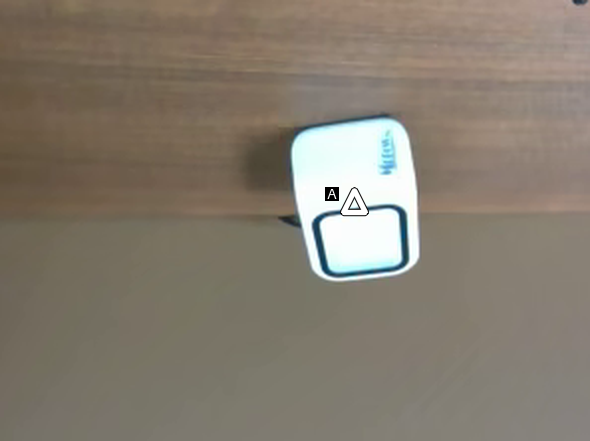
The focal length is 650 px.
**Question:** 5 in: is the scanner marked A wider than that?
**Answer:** No.

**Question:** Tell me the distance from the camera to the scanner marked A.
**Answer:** 18.7 in.

